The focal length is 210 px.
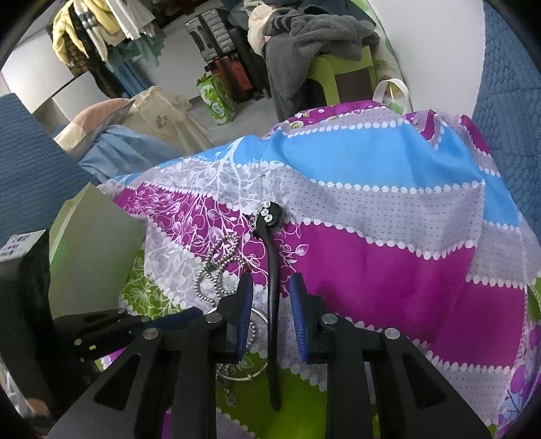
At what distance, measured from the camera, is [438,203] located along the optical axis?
0.122m

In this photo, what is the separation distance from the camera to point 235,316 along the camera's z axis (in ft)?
0.259

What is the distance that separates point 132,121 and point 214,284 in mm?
634

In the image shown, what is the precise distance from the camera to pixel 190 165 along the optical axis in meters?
0.265

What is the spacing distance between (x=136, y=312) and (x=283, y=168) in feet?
0.725

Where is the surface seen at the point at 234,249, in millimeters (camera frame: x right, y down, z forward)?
(-31, 22, 184)

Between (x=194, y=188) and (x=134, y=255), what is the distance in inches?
4.70

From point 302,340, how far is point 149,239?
20.8 cm

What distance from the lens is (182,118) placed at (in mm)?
693

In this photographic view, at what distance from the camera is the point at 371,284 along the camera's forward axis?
0.124 m

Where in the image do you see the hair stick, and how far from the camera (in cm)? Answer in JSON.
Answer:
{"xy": [272, 270], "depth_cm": 15.5}

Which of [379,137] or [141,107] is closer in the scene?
[379,137]

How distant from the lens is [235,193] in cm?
22.2

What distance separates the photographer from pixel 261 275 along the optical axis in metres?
0.166

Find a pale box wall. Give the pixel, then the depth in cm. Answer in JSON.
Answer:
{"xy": [95, 243], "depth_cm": 17.5}

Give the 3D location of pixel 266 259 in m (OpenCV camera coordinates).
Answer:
(-0.002, 0.029, 0.172)

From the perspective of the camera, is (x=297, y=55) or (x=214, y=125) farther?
(x=214, y=125)

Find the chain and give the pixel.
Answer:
(220, 267)

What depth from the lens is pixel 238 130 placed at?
1.173 m

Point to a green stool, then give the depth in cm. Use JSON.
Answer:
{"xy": [338, 68], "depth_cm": 39.7}

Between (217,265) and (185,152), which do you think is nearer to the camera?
(217,265)
